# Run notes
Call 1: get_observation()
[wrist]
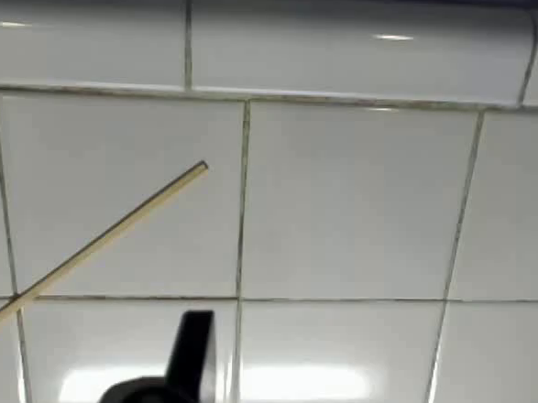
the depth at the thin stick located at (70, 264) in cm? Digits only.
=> 32.7
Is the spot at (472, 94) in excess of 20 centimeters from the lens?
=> yes
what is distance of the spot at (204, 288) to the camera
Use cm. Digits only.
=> 33.9
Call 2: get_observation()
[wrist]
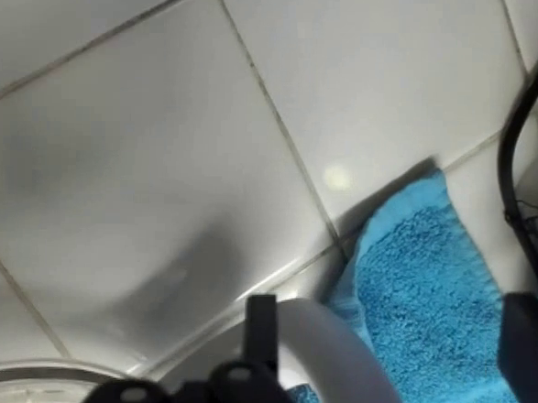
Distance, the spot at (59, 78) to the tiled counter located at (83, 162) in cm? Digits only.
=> 2.8
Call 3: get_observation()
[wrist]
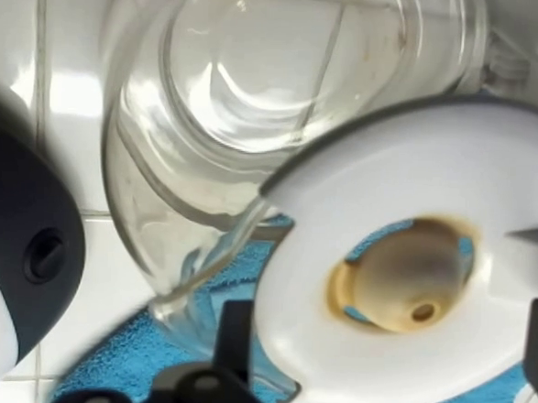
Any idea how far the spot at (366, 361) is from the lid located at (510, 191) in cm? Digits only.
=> 6.0
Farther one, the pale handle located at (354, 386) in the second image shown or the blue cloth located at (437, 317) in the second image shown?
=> blue cloth
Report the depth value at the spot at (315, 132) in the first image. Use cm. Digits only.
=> 31.2
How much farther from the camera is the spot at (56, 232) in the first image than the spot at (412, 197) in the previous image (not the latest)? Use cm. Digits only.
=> 4.5
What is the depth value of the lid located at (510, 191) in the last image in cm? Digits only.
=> 15.8
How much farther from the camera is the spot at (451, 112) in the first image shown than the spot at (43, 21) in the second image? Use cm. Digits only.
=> 10.0
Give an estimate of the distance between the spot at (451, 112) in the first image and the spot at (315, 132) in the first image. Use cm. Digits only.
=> 6.4
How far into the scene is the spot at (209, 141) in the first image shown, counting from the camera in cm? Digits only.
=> 31.0
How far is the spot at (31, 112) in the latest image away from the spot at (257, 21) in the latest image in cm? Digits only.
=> 9.5
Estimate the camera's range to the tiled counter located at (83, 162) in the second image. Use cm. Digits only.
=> 22.7
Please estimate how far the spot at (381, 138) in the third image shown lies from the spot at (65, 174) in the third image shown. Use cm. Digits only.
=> 17.8
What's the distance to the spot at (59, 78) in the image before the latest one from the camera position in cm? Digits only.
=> 22.0
